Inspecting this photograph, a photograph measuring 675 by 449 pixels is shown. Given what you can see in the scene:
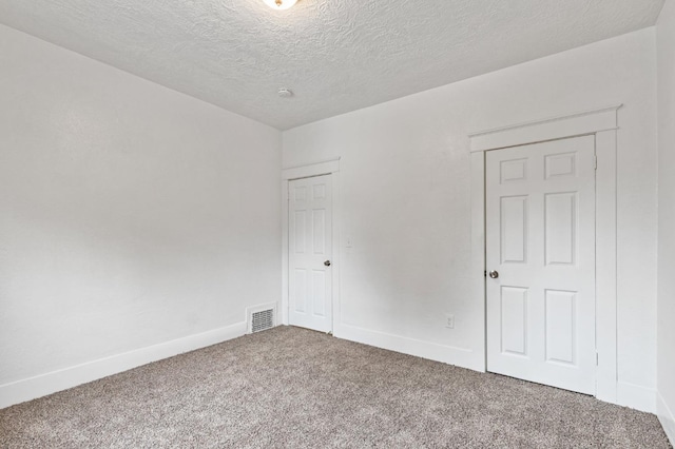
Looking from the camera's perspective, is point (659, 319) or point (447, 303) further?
point (447, 303)

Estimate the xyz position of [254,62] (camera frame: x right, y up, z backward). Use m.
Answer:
(-0.69, 1.35, -2.69)

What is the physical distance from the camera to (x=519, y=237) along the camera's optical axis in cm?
270

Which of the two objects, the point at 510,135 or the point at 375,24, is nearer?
the point at 375,24

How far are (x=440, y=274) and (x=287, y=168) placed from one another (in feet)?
7.96

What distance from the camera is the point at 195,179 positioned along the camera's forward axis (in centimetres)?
344

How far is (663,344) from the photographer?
2027 millimetres

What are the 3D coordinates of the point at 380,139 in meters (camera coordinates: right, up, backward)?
(0.46, 0.92, -3.51)

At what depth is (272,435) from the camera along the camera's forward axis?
6.33 feet

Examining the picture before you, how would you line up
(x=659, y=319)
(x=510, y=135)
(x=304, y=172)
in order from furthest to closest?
(x=304, y=172) → (x=510, y=135) → (x=659, y=319)

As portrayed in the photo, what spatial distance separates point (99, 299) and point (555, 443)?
3.42m

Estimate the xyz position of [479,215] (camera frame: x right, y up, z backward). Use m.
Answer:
(1.26, 0.08, -2.88)

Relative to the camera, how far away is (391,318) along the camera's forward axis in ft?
11.1

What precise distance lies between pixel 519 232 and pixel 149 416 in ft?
10.1

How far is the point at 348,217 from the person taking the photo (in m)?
3.75

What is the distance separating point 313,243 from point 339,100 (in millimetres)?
1739

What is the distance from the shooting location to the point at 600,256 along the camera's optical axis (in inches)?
92.7

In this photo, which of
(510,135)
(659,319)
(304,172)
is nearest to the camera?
(659,319)

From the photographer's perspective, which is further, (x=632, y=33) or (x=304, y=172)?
(x=304, y=172)

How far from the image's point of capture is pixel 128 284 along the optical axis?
2.89 metres

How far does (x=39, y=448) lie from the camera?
1830 millimetres

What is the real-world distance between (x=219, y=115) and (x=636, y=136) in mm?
3750

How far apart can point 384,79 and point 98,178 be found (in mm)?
2635
